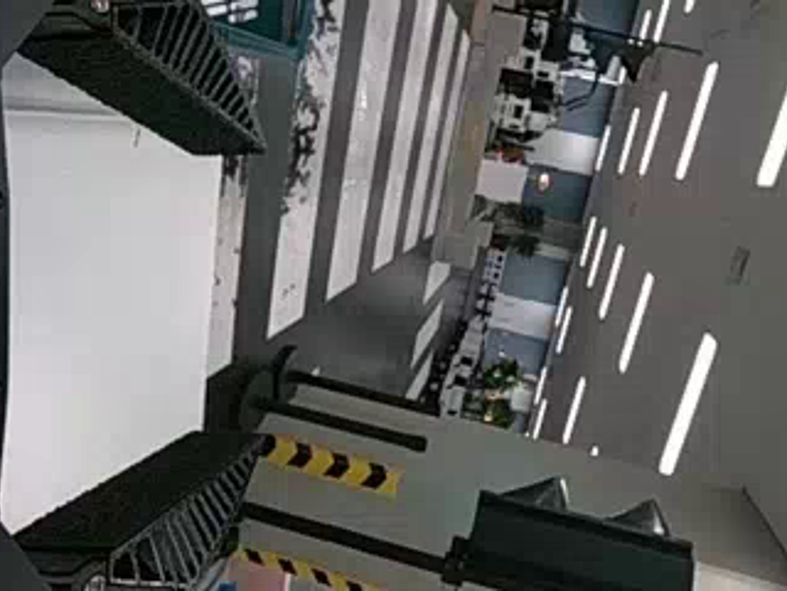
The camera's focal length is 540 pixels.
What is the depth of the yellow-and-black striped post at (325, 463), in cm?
264.1
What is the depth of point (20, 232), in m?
0.400
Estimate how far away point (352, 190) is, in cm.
335.5
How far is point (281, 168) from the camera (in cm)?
237.5
